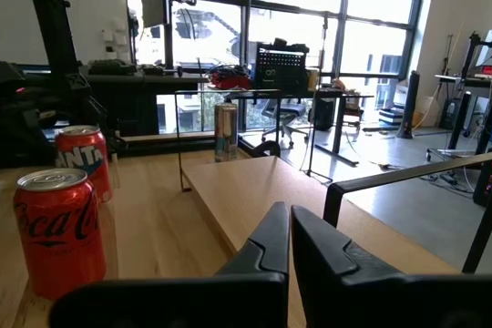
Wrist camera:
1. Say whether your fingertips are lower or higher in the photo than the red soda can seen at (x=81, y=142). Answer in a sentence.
The fingertips are lower in the photo.
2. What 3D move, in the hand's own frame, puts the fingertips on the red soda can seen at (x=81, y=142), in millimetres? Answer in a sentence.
The gripper should go 283 millimetres to the left, 63 millimetres down and 316 millimetres forward.
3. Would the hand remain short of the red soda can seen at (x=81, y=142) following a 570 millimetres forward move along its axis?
no
